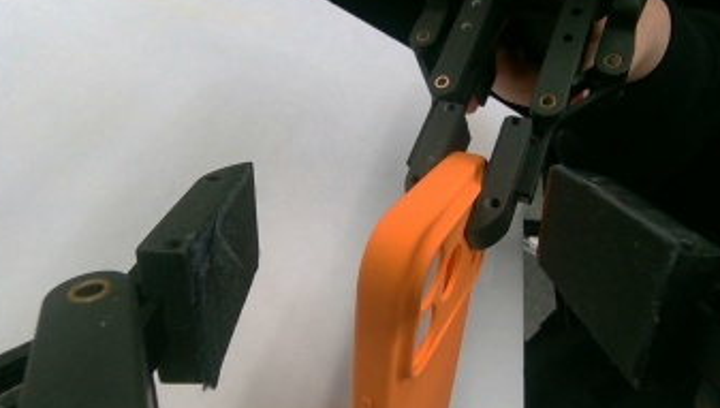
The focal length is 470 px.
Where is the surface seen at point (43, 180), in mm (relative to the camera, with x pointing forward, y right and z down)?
(243, -169, -13)

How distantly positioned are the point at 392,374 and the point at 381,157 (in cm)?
26.8

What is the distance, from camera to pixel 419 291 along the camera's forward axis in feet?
0.360

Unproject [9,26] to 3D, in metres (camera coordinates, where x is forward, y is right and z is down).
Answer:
(0.289, -0.226, -0.114)

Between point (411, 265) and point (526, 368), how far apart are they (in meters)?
0.288

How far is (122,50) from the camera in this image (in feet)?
1.049

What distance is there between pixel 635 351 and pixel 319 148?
289 mm

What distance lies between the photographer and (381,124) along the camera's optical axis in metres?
0.398

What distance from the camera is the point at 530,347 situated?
37.3cm

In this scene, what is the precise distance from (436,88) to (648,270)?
0.322ft

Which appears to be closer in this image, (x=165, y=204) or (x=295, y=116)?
(x=165, y=204)

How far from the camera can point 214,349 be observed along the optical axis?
0.267 feet

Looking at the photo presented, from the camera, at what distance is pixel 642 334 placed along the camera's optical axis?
0.076 meters

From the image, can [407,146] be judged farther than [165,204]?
Yes

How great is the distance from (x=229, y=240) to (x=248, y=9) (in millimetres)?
383

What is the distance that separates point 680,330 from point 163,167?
0.270 m

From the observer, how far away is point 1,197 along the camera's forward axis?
228mm

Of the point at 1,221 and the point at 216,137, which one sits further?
the point at 216,137

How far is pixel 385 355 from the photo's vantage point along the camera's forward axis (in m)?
0.115

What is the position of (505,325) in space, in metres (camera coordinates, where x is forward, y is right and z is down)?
(0.327, 0.101, 0.085)

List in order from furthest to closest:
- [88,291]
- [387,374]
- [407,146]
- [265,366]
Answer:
[407,146] → [265,366] → [387,374] → [88,291]

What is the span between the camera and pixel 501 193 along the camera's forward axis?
0.137m

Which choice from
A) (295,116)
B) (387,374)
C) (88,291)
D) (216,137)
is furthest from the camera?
(295,116)
